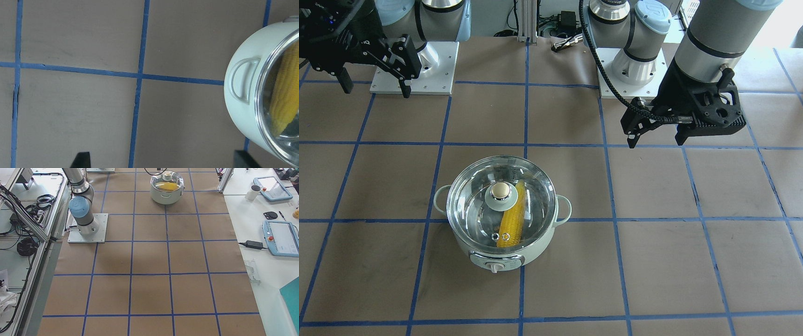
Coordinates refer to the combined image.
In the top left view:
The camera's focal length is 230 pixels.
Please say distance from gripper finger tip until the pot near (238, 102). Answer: ~267 mm
